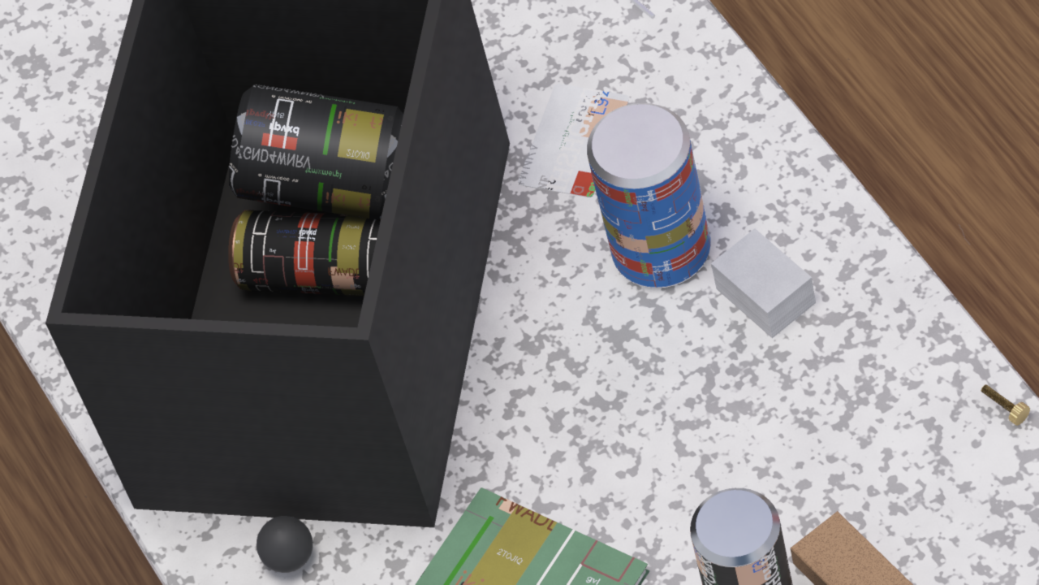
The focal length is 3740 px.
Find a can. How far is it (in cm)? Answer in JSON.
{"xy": [649, 194], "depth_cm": 235.5}
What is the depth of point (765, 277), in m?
2.401
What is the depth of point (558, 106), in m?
2.541
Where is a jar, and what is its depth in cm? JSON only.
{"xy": [313, 151], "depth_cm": 240.2}
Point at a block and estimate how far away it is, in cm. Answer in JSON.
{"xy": [763, 283], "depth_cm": 239.9}
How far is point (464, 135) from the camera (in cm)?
240.2
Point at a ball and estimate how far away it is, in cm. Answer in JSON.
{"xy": [284, 544], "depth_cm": 234.4}
